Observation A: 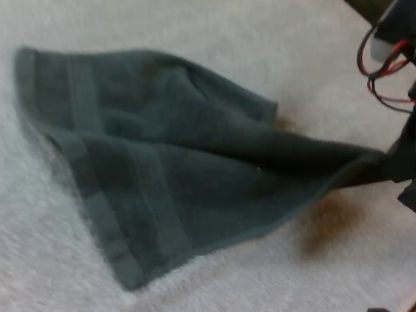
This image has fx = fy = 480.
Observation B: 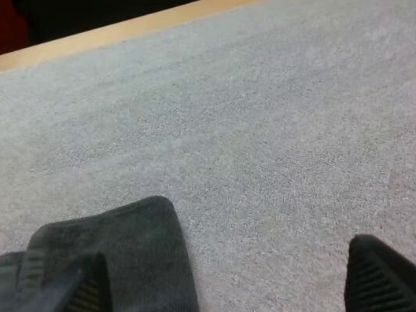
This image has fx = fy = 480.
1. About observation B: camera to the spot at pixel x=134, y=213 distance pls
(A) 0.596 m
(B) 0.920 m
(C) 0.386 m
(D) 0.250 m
C
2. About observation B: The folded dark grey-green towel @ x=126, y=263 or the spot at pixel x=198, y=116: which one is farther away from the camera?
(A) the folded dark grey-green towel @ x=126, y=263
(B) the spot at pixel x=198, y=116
B
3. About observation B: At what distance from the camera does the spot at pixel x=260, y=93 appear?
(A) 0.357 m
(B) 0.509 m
B
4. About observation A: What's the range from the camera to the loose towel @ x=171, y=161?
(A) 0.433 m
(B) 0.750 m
A
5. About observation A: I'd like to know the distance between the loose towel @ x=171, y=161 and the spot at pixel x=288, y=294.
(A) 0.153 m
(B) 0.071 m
A
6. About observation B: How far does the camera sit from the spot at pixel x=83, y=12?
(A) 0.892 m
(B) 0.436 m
A
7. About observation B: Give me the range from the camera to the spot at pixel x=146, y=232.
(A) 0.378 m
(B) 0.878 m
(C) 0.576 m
A
